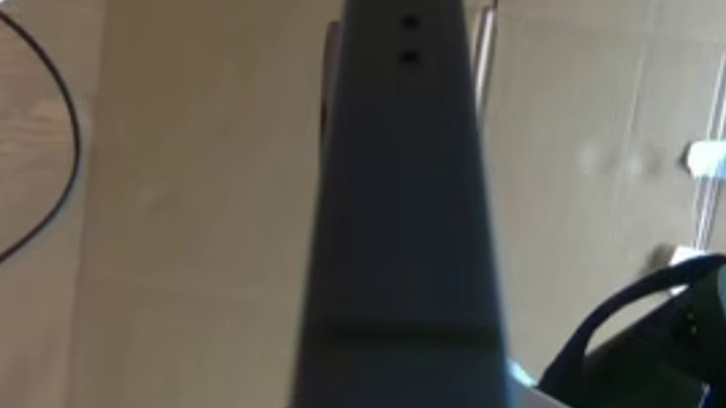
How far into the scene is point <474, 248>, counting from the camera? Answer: 7.8cm
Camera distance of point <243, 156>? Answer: 103.1cm
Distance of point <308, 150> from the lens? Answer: 103.2cm
